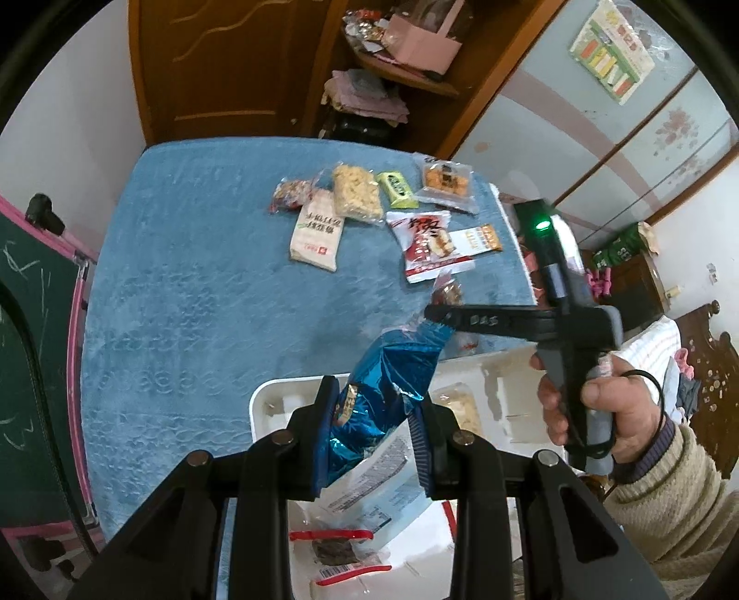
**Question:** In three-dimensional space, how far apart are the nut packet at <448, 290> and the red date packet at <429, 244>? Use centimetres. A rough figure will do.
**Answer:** 9 cm

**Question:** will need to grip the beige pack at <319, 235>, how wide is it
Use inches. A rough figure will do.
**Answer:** 2 in

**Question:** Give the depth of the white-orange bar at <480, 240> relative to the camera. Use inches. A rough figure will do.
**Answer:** 16 in

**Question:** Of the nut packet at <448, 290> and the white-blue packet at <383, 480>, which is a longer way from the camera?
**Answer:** the nut packet

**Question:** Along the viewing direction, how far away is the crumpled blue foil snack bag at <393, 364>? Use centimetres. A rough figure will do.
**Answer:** 9 cm

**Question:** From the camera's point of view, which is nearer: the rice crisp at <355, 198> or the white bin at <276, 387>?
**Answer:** the white bin

